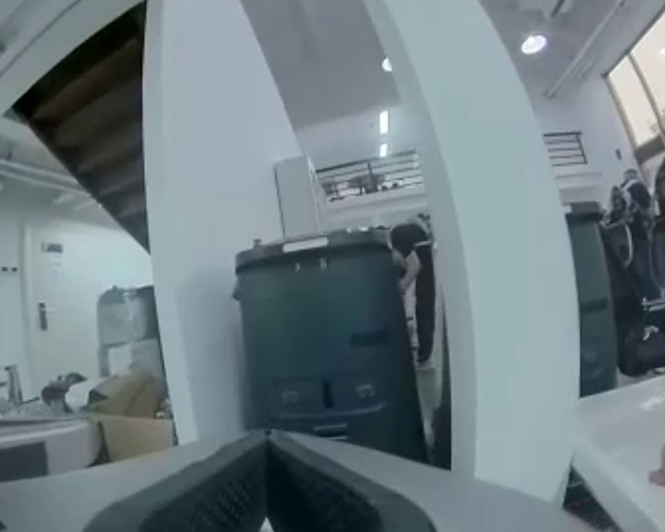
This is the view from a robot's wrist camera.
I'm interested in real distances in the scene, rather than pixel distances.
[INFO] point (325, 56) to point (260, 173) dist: 3.66 m
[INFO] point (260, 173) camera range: 1.90 m
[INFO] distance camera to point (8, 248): 2.00 m
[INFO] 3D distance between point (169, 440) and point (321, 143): 5.90 m
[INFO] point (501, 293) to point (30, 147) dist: 3.28 m
